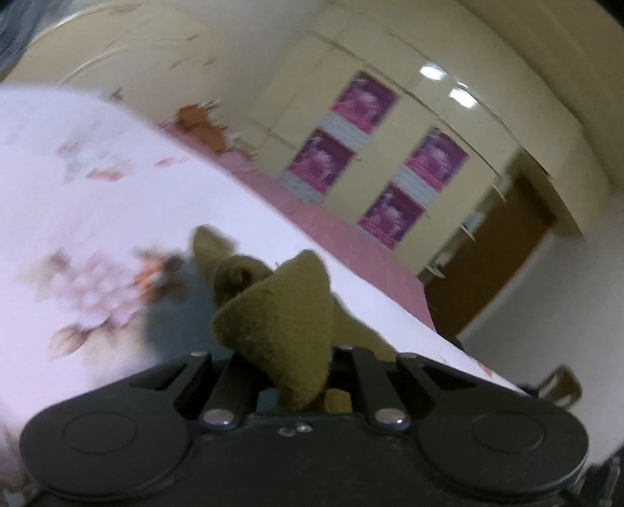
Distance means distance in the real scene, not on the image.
[INFO] distance between the spot at pixel 248,62 and the spot at pixel 187,293: 6 feet
[INFO] estimated depth of the spot at pixel 380,80: 6 feet
[INFO] point-to-point distance the spot at pixel 380,80–the spot at pixel 348,65: 1 foot
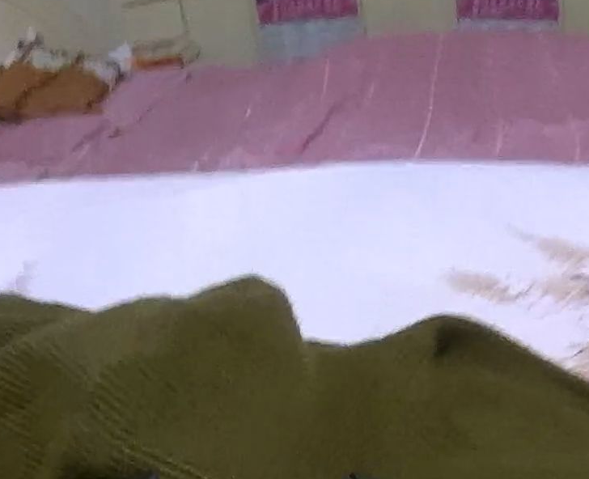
[INFO] distance between the spot at pixel 242,116 and the spot at pixel 180,35: 3 feet
[INFO] estimated depth of the spot at pixel 242,116: 5 feet
[INFO] point-to-point distance the spot at pixel 587,47–the spot at pixel 138,49: 5 feet
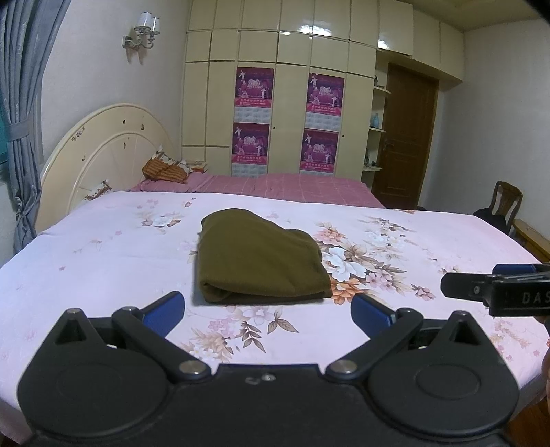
[INFO] distance between the spot at pixel 275,22 and the spot at pixel 371,218: 8 feet
[INFO] estimated depth of the spot at pixel 371,218: 3 feet
[INFO] point-to-point distance the spot at pixel 332,158–the spot at pixel 398,74: 5 feet
